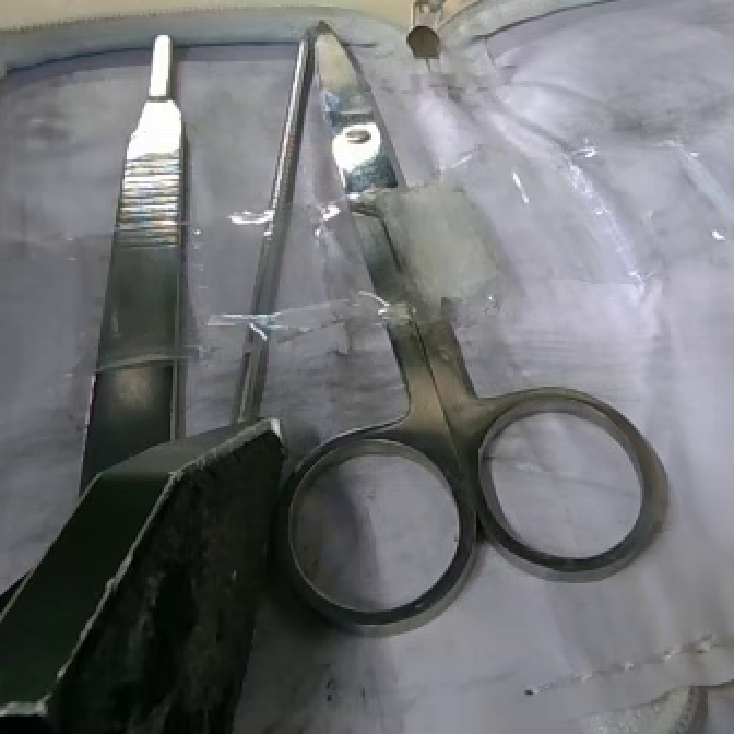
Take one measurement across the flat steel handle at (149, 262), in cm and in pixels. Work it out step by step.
True span ≈ 1.0 cm
Opposite edges: (110, 258), (184, 267)
Span in pixels = √((184 − 110)² + (267 − 258)²) = 75 px
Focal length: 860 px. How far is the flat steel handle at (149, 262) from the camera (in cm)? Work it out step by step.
Depth = focal length × true span ÷ span in pixels = 860 × 1.0 ÷ 75 = 11.5 cm
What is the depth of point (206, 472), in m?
0.080
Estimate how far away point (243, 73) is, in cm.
15.3
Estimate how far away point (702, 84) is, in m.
0.151
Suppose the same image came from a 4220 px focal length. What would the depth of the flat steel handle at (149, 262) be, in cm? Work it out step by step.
Depth = focal length × true span ÷ span in pixels = 4220 × 1.0 ÷ 75 = 56.3 cm
